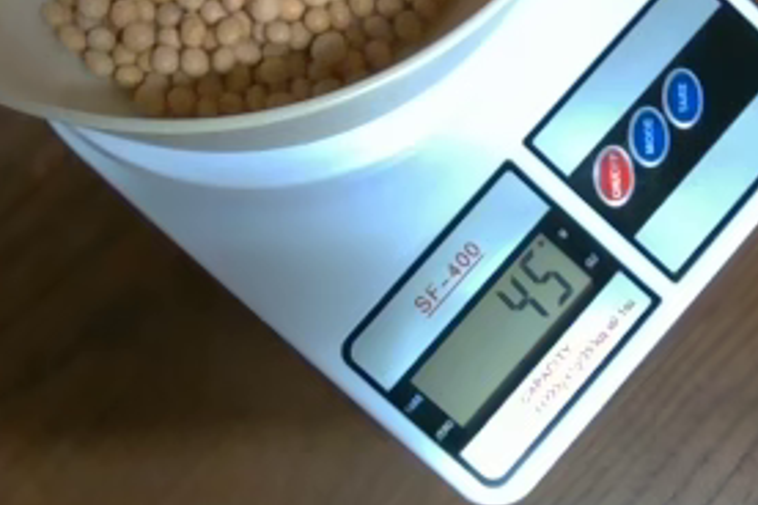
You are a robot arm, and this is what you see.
Prompt: If the photo is revealed on screen with an upward wipe, which of the red button located at <616, 179> or the display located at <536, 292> shows up first?
Response: The display.

Prompt: If the camera panned left, would the display's distance from the centre of the view grow?
Response: Yes.

